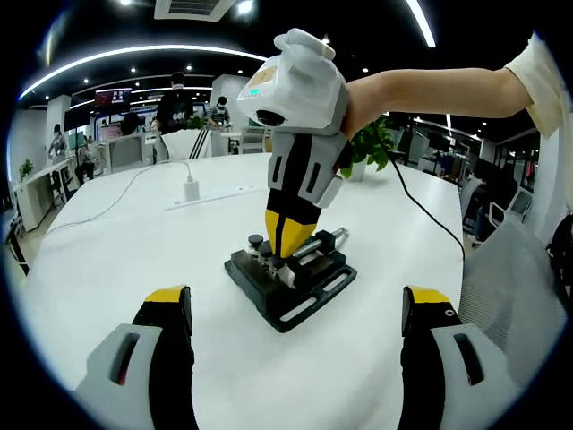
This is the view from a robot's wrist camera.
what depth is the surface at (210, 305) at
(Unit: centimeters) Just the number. 18.9
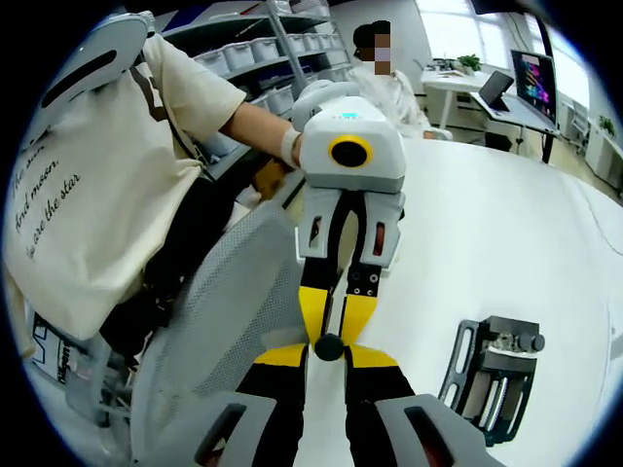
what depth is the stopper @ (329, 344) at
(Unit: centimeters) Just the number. 11.5
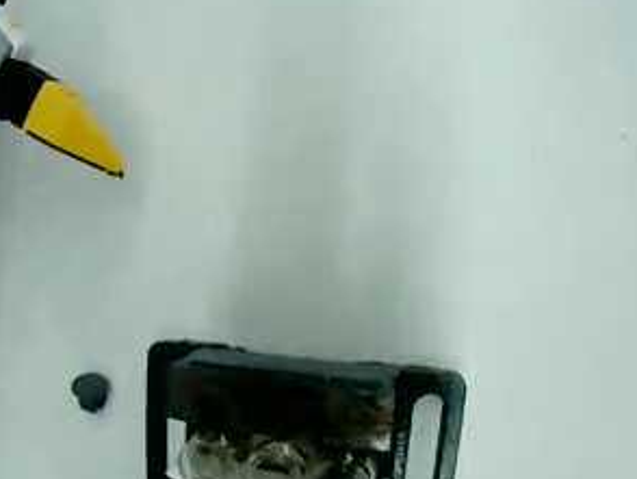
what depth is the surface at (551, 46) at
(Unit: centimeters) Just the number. 18.8
